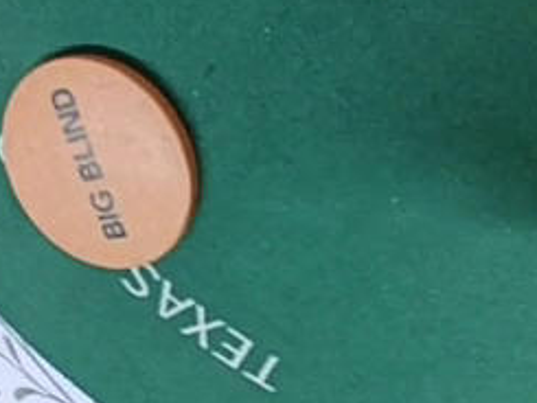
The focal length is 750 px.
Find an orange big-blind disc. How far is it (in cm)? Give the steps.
Pixel: (99, 145)
Edges: (51, 62), (151, 262)
Span in the image = sqrt((151 - 51)**2 + (262 - 62)**2) = 224 px
Real span ~ 4.7 cm
Distance from the camera = focal length * real span / span in the image = 750 * 4.7 / 224 = 15.7 cm
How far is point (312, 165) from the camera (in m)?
0.141
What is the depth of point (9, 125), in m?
0.153
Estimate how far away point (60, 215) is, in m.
0.160
